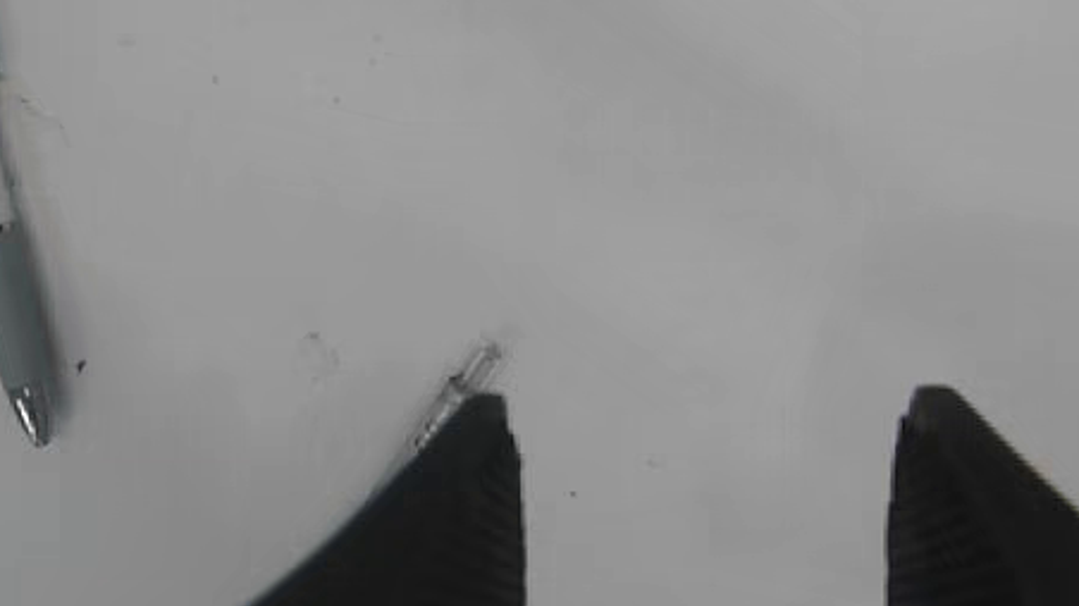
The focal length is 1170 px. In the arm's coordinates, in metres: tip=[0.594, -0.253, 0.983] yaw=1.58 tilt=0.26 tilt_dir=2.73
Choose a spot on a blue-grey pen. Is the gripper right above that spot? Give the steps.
Blue-grey pen: pixel (1, 261)
Where the gripper would land: (609, 140)
Gap right in the picture ~ -0.147 m
Gap up in the picture ~ -0.025 m
Picture right, in the arm's axes = (cos(yaw), sin(yaw)) = (cos(1.58), sin(1.58)) = (-0.009, 1.000)
Picture up, in the arm's axes = (-sin(yaw), cos(yaw)) = (-1.000, -0.009)
Move = gap right * picture right + gap up * picture up = -0.147 * (-0.009, 1.000) + (-0.025) * (-1.000, -0.009) = (0.026, -0.147) m
Target = tip + move = (0.594, -0.253) + (0.026, -0.147) = (0.620, -0.400) m
Distance to move = sqrt(0.026**2 + (-0.147)**2) = 0.149 m
Lined up (within 0.02 m)? 0.149 >= 0.02, so no
